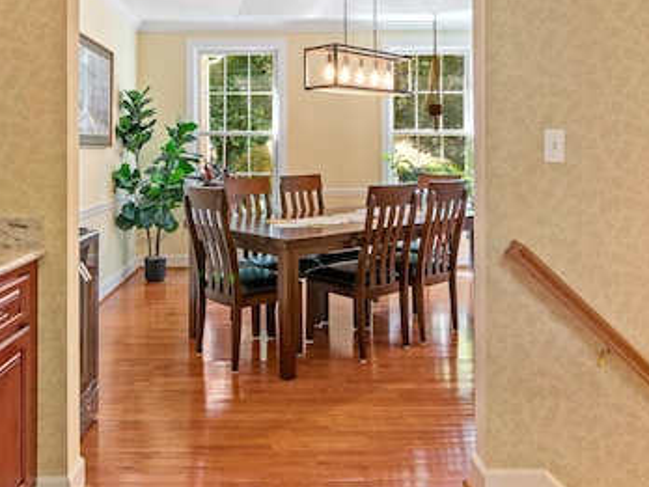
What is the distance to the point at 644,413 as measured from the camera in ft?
7.78

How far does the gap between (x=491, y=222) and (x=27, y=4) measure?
1782mm

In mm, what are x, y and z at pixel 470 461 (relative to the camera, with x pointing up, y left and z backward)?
(-811, -539, -2492)

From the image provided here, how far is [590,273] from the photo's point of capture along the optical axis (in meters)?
2.31

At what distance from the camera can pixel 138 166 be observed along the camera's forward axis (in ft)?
20.0

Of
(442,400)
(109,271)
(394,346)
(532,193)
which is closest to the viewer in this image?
(532,193)

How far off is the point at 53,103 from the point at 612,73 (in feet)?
6.40

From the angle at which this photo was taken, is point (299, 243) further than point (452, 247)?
No

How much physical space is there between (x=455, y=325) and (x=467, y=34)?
3.56 meters

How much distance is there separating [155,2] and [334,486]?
4.61 metres

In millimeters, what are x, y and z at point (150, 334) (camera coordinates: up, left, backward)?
(-605, 1174, -4150)

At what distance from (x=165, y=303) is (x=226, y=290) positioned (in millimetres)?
1624

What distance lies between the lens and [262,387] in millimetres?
3326

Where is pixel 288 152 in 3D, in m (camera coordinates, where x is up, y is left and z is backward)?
(0.96, 0.39, -6.42)

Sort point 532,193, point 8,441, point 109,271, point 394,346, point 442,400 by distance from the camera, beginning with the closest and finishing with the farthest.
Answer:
point 8,441, point 532,193, point 442,400, point 394,346, point 109,271

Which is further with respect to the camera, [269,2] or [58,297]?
[269,2]

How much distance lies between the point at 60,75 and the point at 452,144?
519 centimetres

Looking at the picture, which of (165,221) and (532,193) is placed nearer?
(532,193)

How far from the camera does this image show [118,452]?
8.56 feet

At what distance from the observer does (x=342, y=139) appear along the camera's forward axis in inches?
256

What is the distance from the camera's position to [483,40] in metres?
2.19

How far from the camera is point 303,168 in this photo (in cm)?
648

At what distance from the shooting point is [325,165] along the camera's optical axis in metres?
6.52
